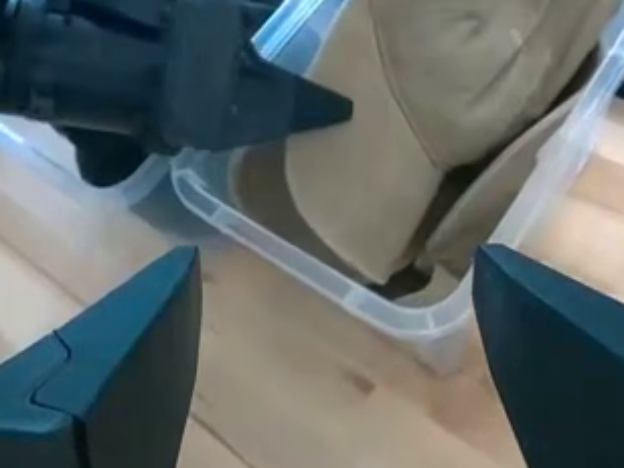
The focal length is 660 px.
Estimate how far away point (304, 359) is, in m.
0.451
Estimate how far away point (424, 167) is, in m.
0.361
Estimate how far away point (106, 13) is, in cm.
27.8
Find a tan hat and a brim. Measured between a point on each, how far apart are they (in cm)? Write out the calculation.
Tan hat: at (479, 11), depth ≈ 32.1 cm
Brim: at (365, 173), depth ≈ 35.0 cm
Gap across the image ≈ 9.5 cm
Depth gap = 35.0 − 32.1 = 2.9 cm
Straight-line distance = √(gap across the image² + depth gap²) = √(9.5² + 2.9²) = 9.9 cm
